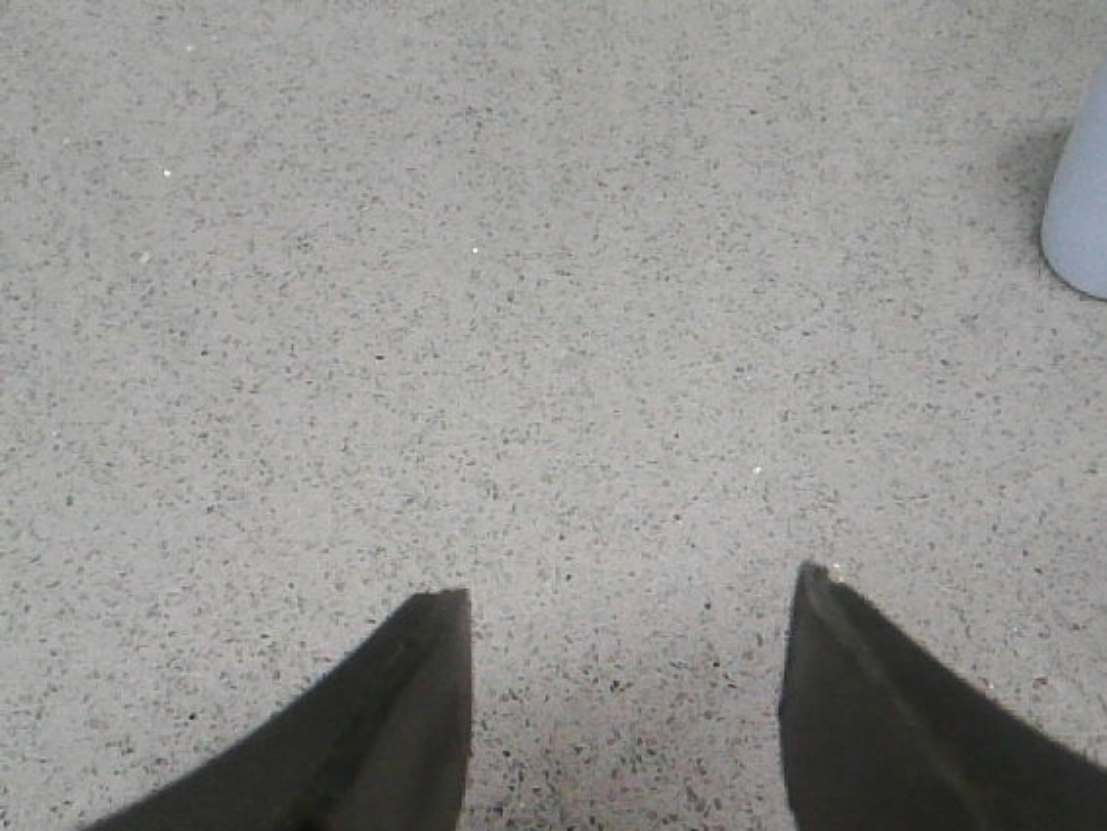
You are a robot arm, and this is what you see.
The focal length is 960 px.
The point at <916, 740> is 23 cm above the counter.
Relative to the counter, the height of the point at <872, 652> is 22 cm.
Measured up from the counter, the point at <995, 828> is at 24 cm.
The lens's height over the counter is 31 cm.
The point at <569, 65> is 0 cm above the counter.
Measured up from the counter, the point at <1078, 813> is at 24 cm.
